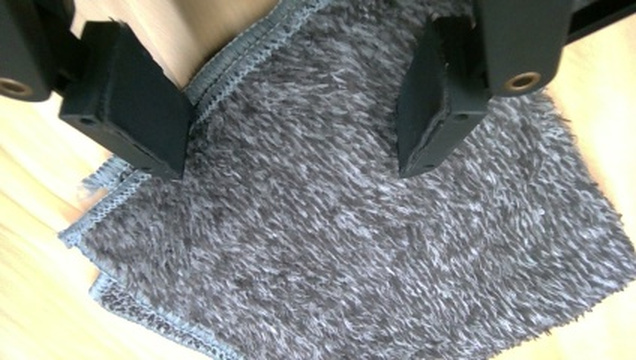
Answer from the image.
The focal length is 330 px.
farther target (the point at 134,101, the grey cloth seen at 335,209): the grey cloth seen at 335,209
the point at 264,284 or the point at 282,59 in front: the point at 282,59
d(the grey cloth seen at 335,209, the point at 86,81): 0.071 m
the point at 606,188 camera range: 0.105 m
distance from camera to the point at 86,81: 0.063 m
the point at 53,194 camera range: 0.115 m
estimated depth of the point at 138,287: 0.115 m
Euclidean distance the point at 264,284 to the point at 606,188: 0.120 m
